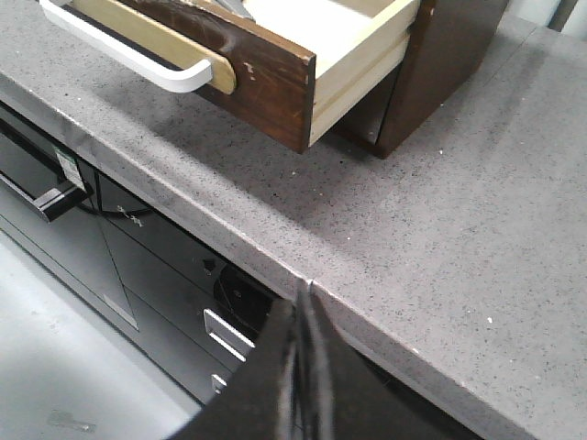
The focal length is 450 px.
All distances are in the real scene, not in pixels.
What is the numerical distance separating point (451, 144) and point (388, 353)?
255 millimetres

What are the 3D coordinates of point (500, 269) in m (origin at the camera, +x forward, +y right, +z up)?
(0.400, 0.184, -0.053)

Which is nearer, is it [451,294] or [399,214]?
[451,294]

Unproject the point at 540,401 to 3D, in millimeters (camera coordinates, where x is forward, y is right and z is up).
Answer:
(328, 180, -138)

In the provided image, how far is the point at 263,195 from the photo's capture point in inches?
17.10

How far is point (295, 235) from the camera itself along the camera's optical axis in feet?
1.334

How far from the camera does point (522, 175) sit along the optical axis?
48.3cm

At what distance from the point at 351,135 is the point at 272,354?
41.9 cm

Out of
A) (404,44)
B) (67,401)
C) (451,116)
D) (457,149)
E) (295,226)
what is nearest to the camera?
(404,44)

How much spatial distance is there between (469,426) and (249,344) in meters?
0.329

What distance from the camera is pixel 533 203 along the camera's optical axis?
0.457 m

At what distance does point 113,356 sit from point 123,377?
0.227 feet

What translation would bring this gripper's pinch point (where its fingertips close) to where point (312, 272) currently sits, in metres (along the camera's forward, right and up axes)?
(0.266, 0.015, -0.022)

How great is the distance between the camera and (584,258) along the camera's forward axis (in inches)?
16.40

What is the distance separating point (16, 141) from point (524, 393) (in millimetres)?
711

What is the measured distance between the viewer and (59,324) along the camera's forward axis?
4.238ft

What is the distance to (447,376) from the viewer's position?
1.100ft

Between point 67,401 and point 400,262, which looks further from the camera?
point 67,401

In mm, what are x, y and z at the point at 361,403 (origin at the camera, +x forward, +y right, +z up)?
(69, 11, -29)

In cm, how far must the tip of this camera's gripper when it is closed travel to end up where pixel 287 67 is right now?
21.1

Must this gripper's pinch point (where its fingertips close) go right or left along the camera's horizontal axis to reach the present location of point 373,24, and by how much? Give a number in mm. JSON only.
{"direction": "right", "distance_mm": 56}

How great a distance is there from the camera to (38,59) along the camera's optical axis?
21.47 inches

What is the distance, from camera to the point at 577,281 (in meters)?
0.399

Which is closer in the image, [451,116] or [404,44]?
[404,44]

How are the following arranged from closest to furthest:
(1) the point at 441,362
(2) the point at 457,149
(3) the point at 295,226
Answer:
(1) the point at 441,362 < (3) the point at 295,226 < (2) the point at 457,149

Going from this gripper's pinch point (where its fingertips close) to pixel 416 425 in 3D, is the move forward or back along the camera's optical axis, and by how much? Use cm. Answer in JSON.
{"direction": "back", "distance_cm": 5.3}

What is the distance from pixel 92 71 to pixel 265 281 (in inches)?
13.02
